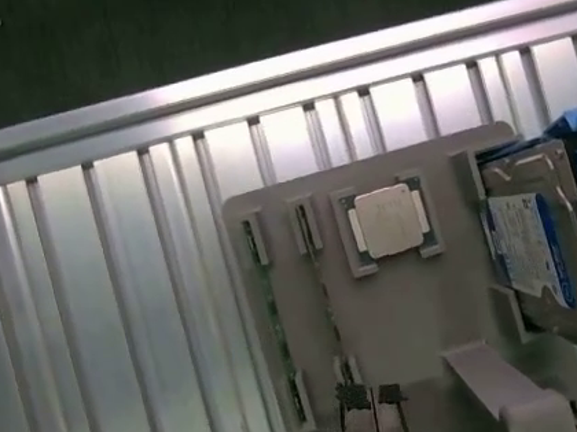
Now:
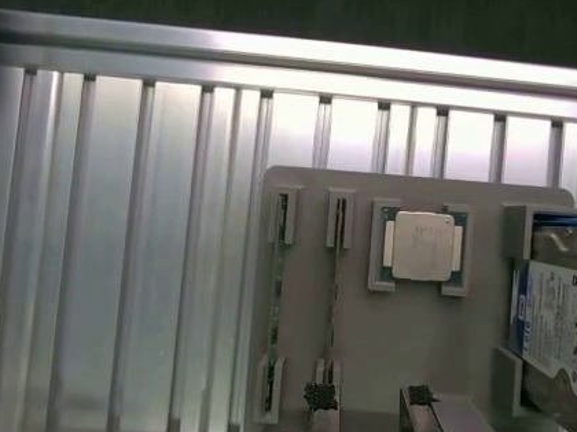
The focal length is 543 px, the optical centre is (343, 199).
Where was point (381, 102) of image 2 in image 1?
[304, 104]
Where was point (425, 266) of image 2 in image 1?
[397, 238]
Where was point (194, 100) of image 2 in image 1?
[134, 166]
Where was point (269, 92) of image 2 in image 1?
[200, 133]
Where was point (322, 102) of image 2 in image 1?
[251, 124]
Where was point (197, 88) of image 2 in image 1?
[132, 154]
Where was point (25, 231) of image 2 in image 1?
[25, 341]
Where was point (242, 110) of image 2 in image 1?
[181, 158]
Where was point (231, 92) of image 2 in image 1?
[165, 146]
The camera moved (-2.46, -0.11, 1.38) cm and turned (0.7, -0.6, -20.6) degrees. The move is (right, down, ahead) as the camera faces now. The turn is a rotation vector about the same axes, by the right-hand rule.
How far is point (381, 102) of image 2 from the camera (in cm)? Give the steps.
In image 1: (304, 104)
Lens distortion: small
Without the rotation = (304, 104) rotated by (-0.7, 0.6, 20.6) degrees = (344, 104)
Shift in x = 344 - 381 = -37 px
Pixels from centre = 344 - 343 = 1 px
Depth = (focal length * move right - pixels from centre * move ahead) / shift = (543 * (-2.46) - 1 * 1.38) / (-37) = (-1335.78 - 1.38) / (-37) = -1337.16 / (-37) = 36.1 cm
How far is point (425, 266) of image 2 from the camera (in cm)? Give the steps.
In image 1: (397, 238)
Lens distortion: small
Without the rotation = (397, 238) rotated by (-0.7, 0.6, 20.6) degrees = (384, 262)
Shift in x = 384 - 425 = -41 px
Pixels from centre = 384 - 343 = 41 px
Depth = (focal length * move right - pixels from centre * move ahead) / shift = (543 * (-2.46) - 41 * 1.38) / (-41) = (-1335.78 - 56.58) / (-41) = -1392.36 / (-41) = 34.0 cm
